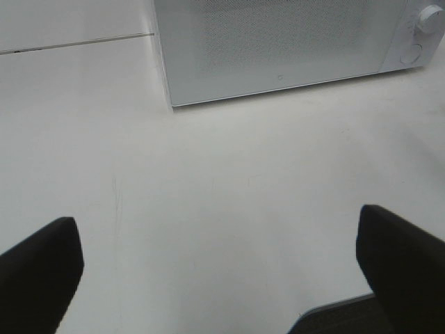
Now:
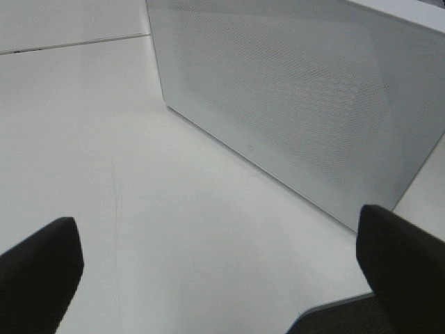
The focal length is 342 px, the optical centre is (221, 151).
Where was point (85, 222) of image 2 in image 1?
[85, 222]
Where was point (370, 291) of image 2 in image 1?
[370, 291]
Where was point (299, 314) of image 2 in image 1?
[300, 315]
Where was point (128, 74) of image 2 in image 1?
[129, 73]
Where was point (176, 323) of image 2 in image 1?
[176, 323]
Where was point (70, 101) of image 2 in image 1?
[71, 101]
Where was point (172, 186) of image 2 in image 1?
[172, 186]
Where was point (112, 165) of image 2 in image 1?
[113, 166]
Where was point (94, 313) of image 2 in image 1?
[95, 313]
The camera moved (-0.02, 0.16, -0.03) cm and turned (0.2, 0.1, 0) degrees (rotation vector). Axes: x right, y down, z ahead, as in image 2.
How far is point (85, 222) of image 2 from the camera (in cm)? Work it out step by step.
Same point in image 1: (85, 222)
Lens distortion: small
Without the rotation = (85, 222) rotated by (-0.2, -0.1, 0) degrees = (84, 223)
Shift in x = 84 - 85 = -1 px, too small to triangulate
Depth by eye ≈ 41.2 cm
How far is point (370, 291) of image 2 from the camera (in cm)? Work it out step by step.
Same point in image 1: (370, 291)
Lens distortion: small
Without the rotation = (370, 291) rotated by (-0.2, -0.1, 0) degrees = (370, 292)
Shift in y = 292 - 291 = 1 px, too small to triangulate
Depth by eye ≈ 35.2 cm
